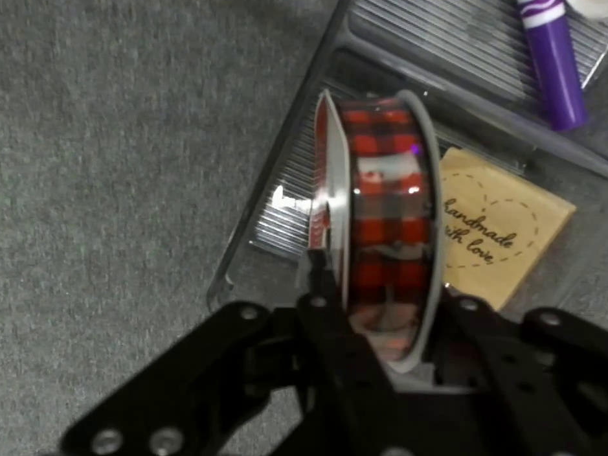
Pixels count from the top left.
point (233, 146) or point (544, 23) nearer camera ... point (544, 23)
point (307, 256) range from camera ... 164 millimeters
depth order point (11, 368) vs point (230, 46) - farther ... point (11, 368)
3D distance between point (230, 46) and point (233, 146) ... 43 millimeters
